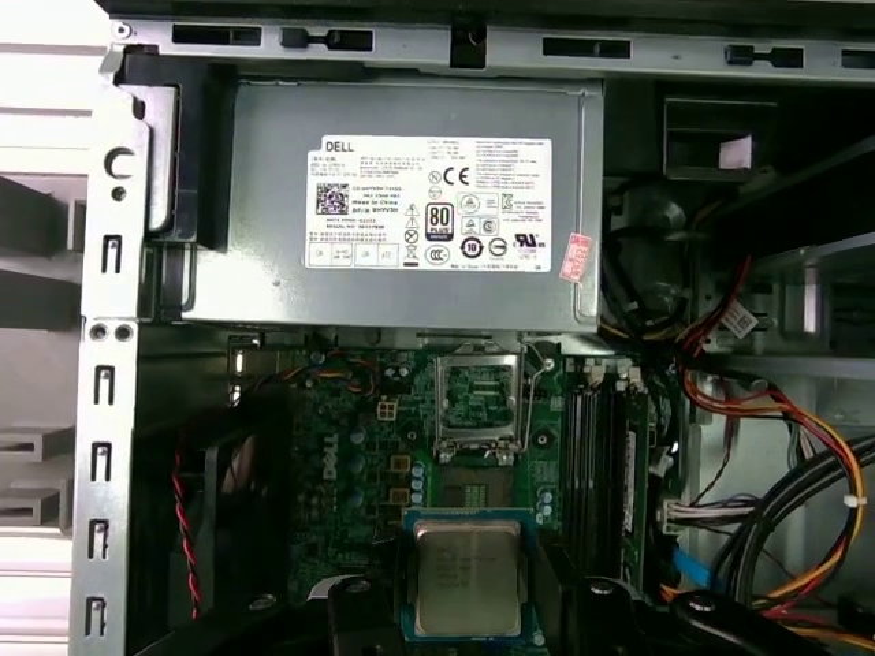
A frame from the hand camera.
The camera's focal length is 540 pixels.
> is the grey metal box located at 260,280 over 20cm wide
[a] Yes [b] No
b
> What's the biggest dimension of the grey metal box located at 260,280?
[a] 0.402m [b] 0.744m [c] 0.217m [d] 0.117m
d
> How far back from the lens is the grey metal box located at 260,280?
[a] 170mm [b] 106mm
a
